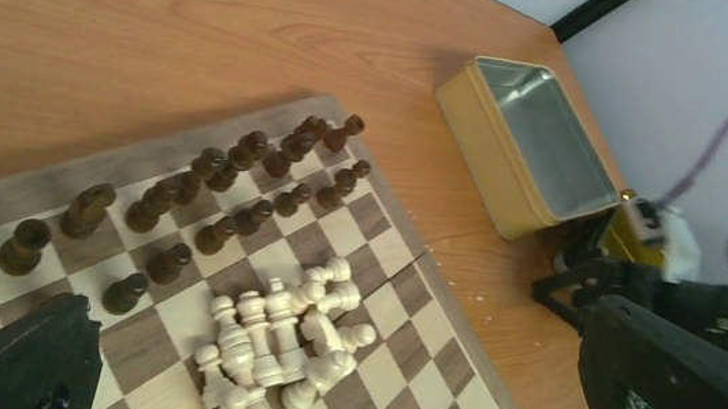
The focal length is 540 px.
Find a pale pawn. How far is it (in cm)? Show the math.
Location: (264, 367)
Opposite edges: (248, 292), (270, 386)
Apparent size = √((270 − 248)² + (386 − 292)²) = 97 px
Real size ≈ 4.7 cm
Depth = focal length × real size ÷ apparent size = 540 × 4.7 ÷ 97 = 26.2 cm
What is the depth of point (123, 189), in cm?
28.1
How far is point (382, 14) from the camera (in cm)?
58.3
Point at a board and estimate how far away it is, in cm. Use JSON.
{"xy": [426, 397], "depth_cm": 33.8}
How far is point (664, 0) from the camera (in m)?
0.838
